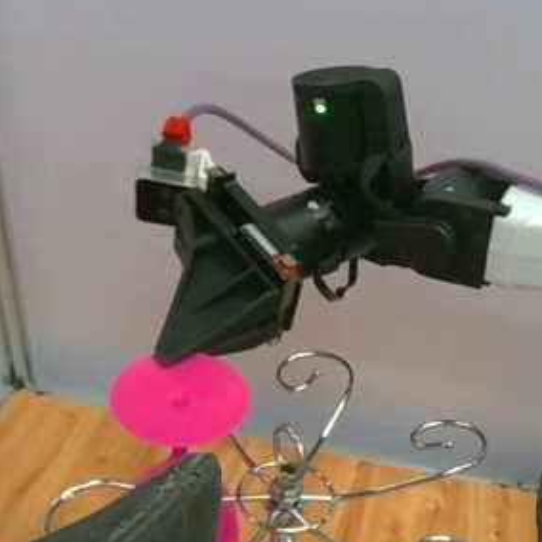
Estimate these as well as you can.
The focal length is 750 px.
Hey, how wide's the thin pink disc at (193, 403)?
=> The thin pink disc at (193, 403): about 7.3 cm.
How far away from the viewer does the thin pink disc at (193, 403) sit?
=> Roughly 40.4 cm.
